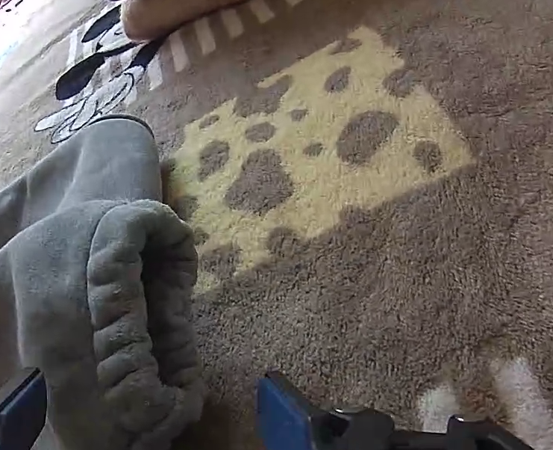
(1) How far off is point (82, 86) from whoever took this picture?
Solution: 18.6 inches.
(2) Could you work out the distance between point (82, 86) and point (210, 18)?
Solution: 5.6 inches.
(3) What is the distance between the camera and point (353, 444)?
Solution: 3.4 inches.
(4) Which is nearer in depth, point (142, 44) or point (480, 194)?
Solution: Point (480, 194).
